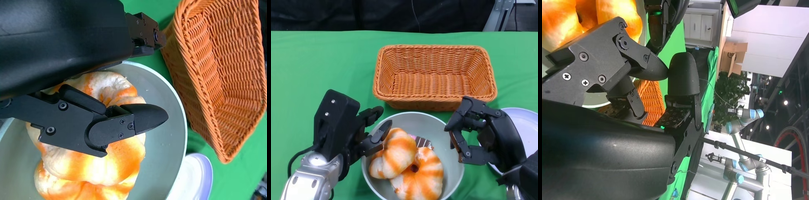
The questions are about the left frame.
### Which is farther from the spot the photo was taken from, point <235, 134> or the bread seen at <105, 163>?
point <235, 134>

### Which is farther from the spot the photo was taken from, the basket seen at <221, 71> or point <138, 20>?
basket seen at <221, 71>

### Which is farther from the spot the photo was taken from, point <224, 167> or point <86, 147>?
point <224, 167>

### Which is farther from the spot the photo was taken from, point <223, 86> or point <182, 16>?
point <223, 86>

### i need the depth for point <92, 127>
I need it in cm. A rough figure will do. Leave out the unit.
10

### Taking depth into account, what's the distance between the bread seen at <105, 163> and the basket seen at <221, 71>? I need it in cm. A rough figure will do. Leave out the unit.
34

